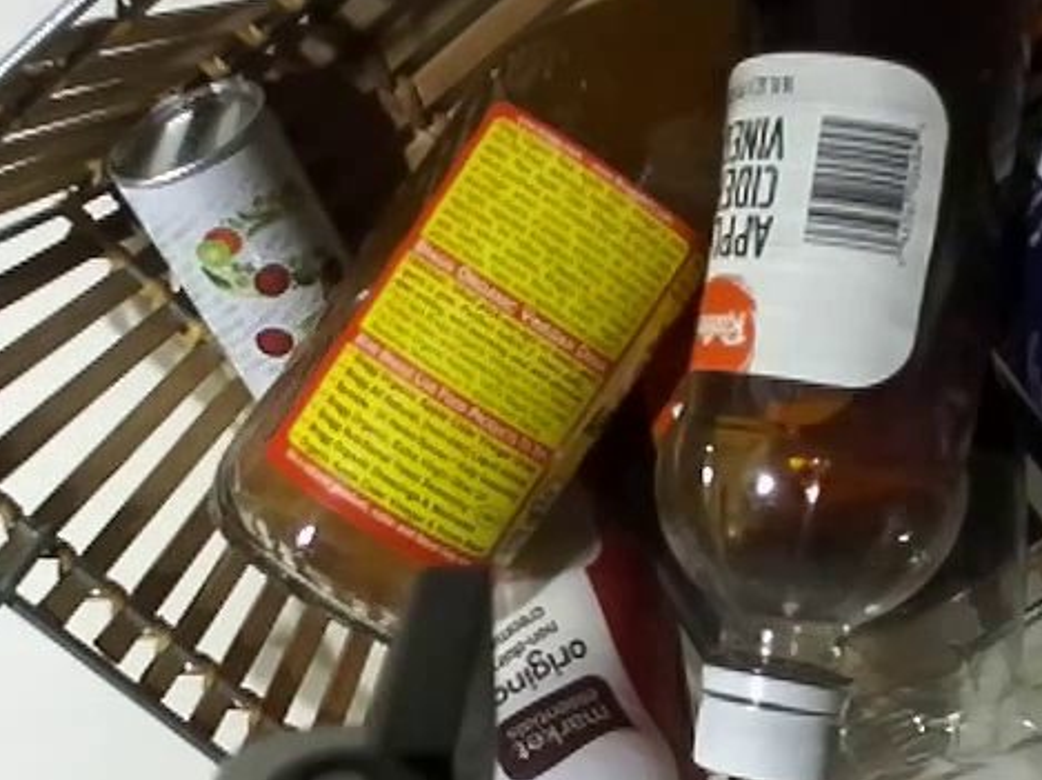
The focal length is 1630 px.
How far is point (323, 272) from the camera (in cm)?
39.9
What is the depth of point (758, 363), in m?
0.31
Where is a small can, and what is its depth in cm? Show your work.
Position in the image: (203, 165)
Endpoints: (172, 271), (311, 187)
Span in the image = sqrt((311 - 172)^2 + (271 - 187)^2) = 162 px
Physical span ≈ 3.9 cm
Distance = focal length * physical span / span in the image = 1630 * 3.9 / 162 = 39.2 cm
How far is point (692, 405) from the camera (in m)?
0.32
